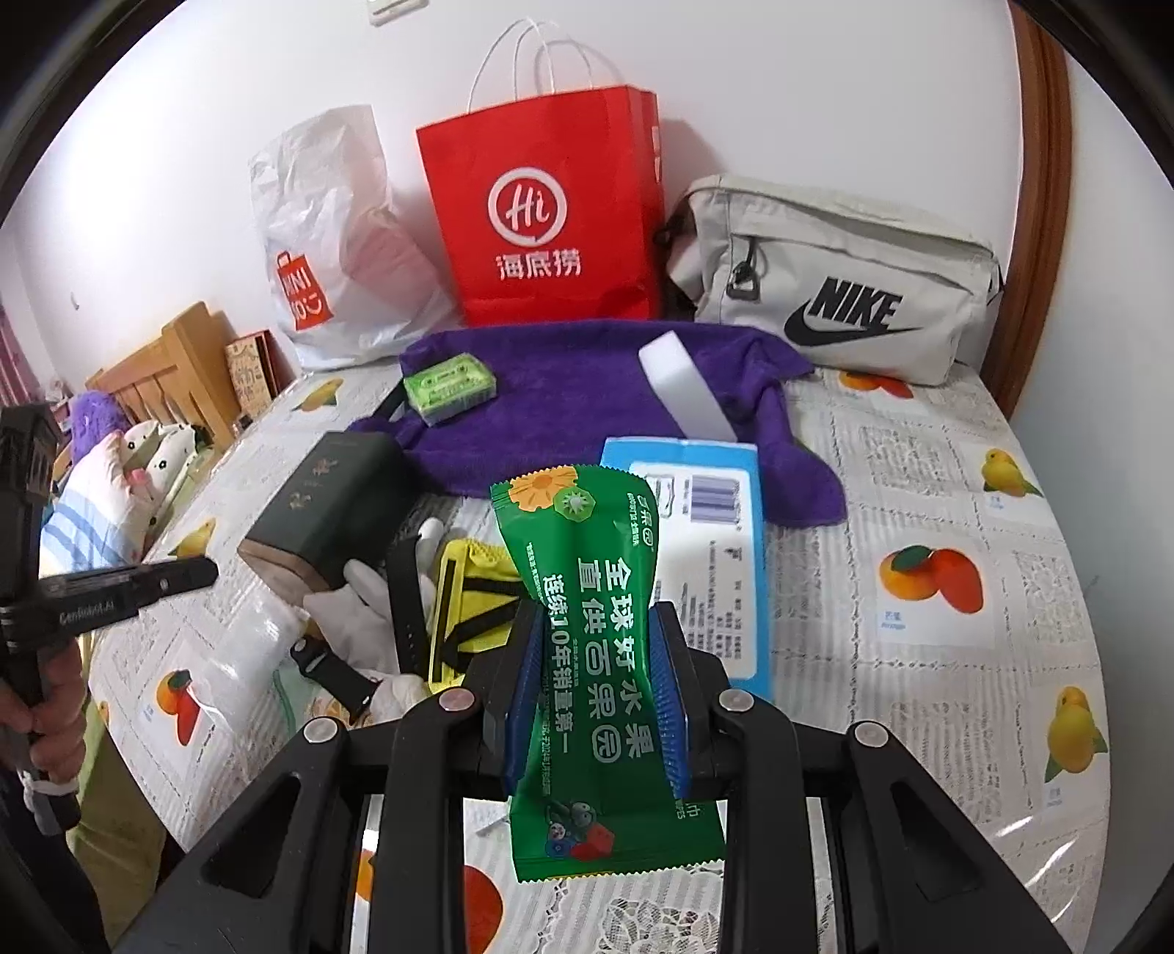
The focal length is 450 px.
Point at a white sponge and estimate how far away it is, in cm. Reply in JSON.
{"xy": [687, 390], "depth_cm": 27.1}
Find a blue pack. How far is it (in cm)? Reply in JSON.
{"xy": [705, 558], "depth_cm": 19.7}
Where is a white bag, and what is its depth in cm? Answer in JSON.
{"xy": [331, 243], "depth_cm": 35.9}
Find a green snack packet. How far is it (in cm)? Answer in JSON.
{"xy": [599, 661], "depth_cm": 11.0}
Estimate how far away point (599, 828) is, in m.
0.087
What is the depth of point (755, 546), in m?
0.200
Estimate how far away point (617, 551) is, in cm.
12.6
